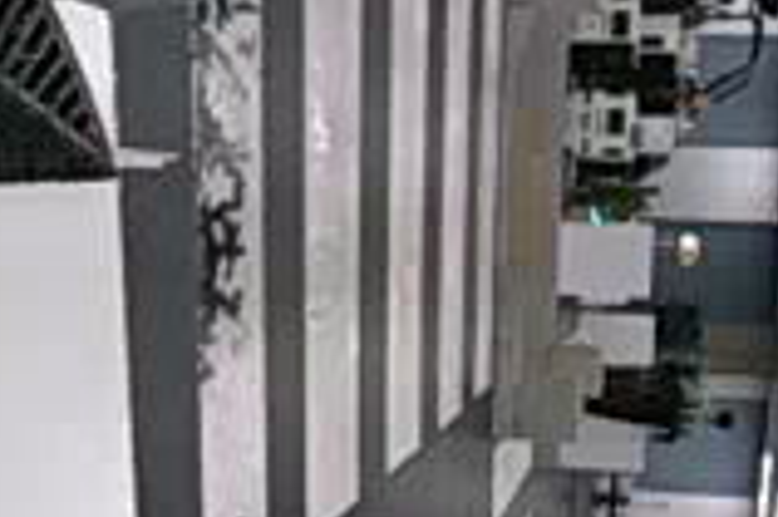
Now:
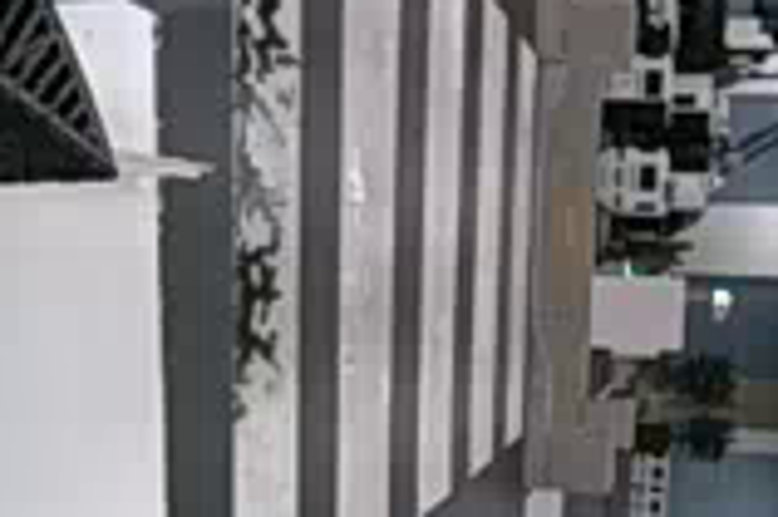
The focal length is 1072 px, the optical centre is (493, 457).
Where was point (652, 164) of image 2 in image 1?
[619, 108]
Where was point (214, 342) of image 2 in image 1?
[179, 302]
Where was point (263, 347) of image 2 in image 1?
[228, 306]
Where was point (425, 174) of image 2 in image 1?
[391, 123]
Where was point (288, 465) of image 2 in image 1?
[256, 425]
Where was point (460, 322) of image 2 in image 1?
[427, 273]
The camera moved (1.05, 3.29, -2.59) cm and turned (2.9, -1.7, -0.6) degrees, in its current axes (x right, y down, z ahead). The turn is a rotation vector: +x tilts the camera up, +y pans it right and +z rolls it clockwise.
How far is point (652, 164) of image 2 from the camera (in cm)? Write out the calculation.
Match in image 1: (619, 108)
Lens distortion: small
Corrected for the turn = (619, 108) rotated by (-2.9, 1.7, 0.6) degrees = (653, 167)
Disparity in y = 167 − 164 = 3 px, too small to triangulate
Estimated depth ≈ 896.5 cm
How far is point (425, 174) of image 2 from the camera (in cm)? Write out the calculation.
Match in image 1: (391, 123)
Lens distortion: small
Corrected for the turn = (391, 123) rotated by (-2.9, 1.7, 0.6) degrees = (427, 181)
Disparity in y = 181 − 174 = 7 px, too small to triangulate
Estimated depth ≈ 405.5 cm
